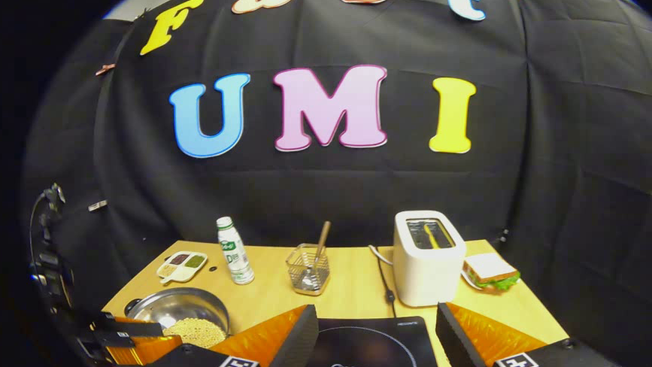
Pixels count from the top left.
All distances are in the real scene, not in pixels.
what is distance between the point at column 228, row 59 and the point at column 277, row 64
That's roughly 20.8 cm.
Range to the point at column 350, row 218?
Close to 87.4 cm.
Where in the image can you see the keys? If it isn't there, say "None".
None
